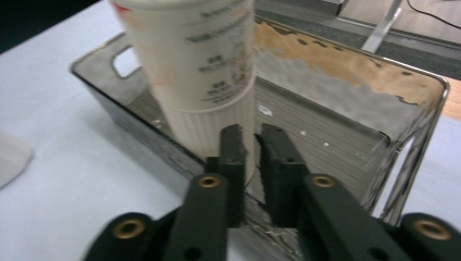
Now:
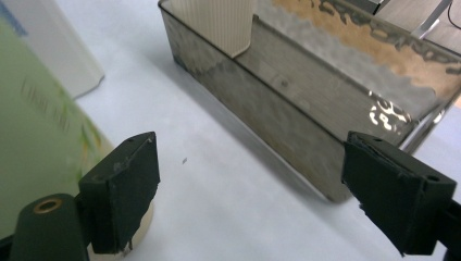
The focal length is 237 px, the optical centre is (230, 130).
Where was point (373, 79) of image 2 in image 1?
[340, 101]
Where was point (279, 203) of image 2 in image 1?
out of view
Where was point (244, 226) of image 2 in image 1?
out of view
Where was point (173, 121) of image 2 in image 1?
[115, 198]
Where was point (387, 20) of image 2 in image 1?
[352, 17]
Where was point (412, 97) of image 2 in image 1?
[387, 116]
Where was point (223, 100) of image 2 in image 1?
[170, 162]
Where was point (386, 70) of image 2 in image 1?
[350, 90]
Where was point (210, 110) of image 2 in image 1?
[158, 175]
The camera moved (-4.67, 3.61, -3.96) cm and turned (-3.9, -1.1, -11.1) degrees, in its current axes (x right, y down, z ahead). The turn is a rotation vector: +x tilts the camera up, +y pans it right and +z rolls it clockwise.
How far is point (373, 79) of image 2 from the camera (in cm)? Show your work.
Match in image 1: (340, 101)
Lens distortion: small
Corrected for the turn = (340, 101) rotated by (3.9, 1.1, 11.1) degrees = (352, 107)
Shift in y = 107 − 79 = 28 px
Pixels from centre = 107 − 130 = -23 px
Depth = (focal length × move down − pixels from centre × move ahead) / shift = (237 × 3.61 − (-23) × (-3.96)) / 28 = (855.57 − 91.08) / 28 = 764.49 / 28 = 27.3 cm
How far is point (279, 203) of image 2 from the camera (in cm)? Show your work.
Match in image 1: out of view, so can't triangulate
Depth ≈ 21.3 cm
